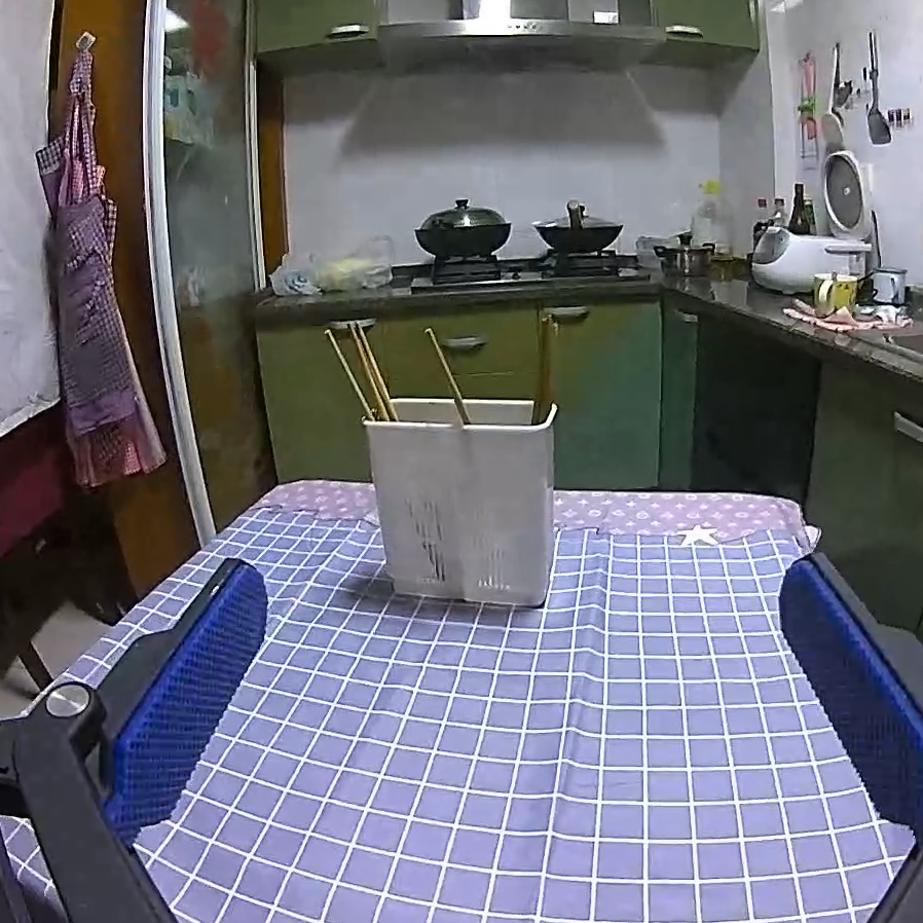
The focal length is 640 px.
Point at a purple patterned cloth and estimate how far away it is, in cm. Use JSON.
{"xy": [598, 819], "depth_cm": 28.9}
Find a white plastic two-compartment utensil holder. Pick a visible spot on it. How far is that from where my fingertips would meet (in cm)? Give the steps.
Where the fingertips would meet: pixel (520, 566), depth: about 12.9 cm
White plastic two-compartment utensil holder: pixel (467, 500), depth: about 47.6 cm
Forward = object depth - fingertip depth = 47.6 - 12.9 = 34.7 cm
Right of the fingertips: about -3.8 cm
Down from the fingertips: about 4.5 cm
Total distance = sqrt(forward^2 + right^2 + down^2) = sqrt(34.7^2 + (-3.8)^2 + 4.5^2) = 35.2 cm
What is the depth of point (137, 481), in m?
1.38
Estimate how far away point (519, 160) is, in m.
2.29
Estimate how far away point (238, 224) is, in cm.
179.1
